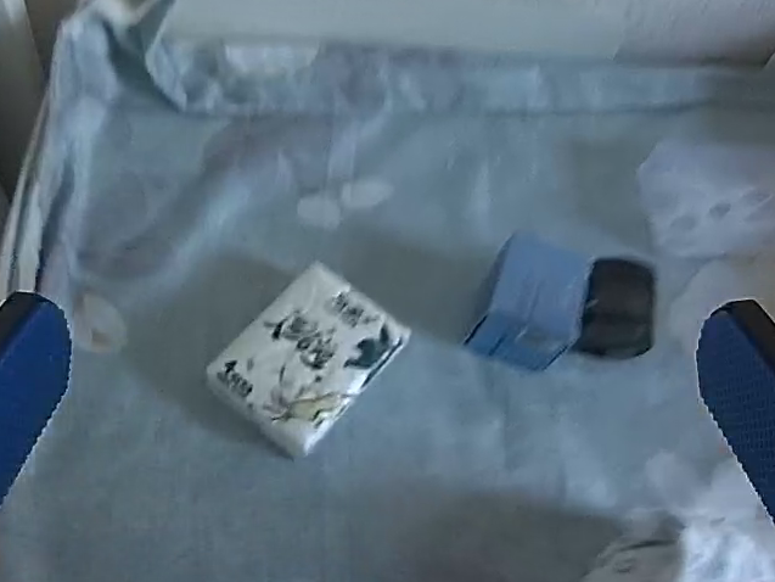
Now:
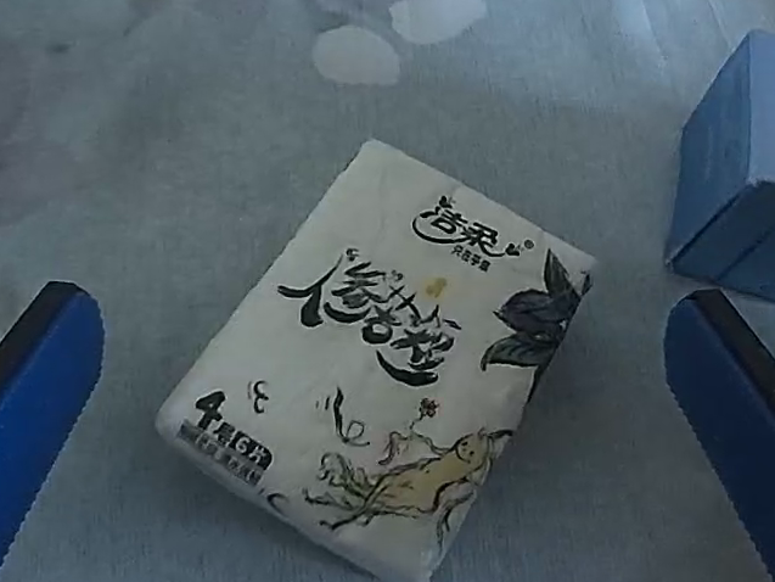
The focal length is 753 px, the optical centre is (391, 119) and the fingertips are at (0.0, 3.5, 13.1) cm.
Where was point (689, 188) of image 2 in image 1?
[476, 302]
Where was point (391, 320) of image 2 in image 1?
[309, 341]
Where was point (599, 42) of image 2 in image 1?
[454, 216]
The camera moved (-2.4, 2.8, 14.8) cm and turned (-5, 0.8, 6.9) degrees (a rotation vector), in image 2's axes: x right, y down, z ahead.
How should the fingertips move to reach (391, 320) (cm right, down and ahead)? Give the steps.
Match in image 1: (309, 341)
Lens distortion: too large to triangulate
Depth by eye ~ 11.2 cm
Right of the camera = (x - centre x) * depth / focal length = (391 - 391) * 11.2 / 753 = 0.0 cm
Down from the camera = (y - centre y) * depth / focal length = (320 - 119) * 11.2 / 753 = 3.0 cm
Offset = (right, down, depth) - fingertips = (0.0, 3.0, 11.2) - (0.0, 3.5, 13.1) = (0.0, -0.5, -1.9) cm
Between the fingers? yes
